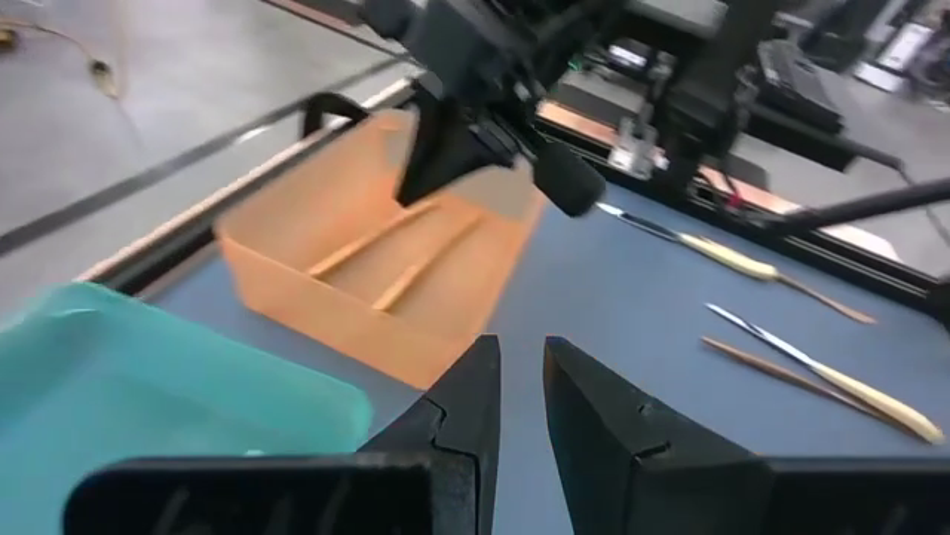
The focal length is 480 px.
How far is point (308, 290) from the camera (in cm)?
30.1
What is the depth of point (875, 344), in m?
0.510
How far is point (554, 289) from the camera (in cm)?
44.7
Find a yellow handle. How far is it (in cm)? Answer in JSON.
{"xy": [717, 251], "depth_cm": 55.4}
